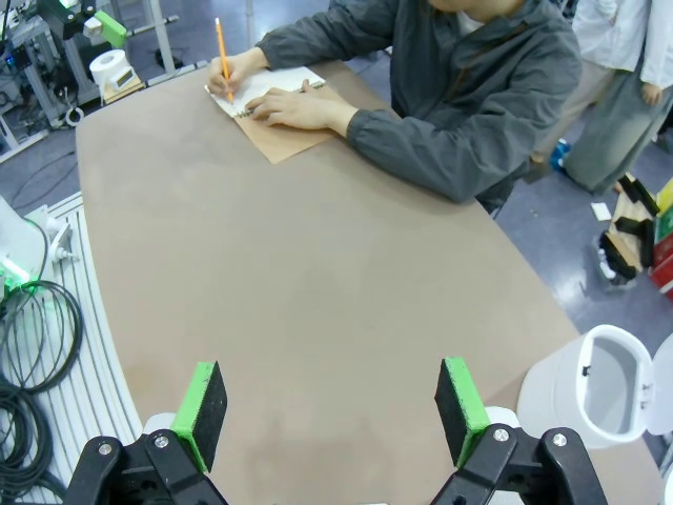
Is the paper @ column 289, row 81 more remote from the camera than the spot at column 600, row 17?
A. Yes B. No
B
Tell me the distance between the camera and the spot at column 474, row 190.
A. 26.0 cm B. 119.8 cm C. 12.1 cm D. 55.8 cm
D
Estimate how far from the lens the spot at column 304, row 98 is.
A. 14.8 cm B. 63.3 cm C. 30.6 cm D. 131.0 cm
B
